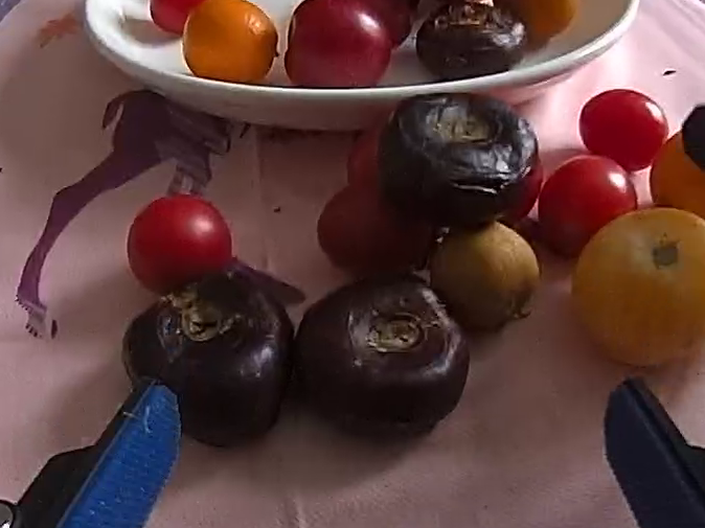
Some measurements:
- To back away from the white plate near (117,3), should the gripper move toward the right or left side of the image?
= right
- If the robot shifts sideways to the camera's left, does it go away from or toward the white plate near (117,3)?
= toward
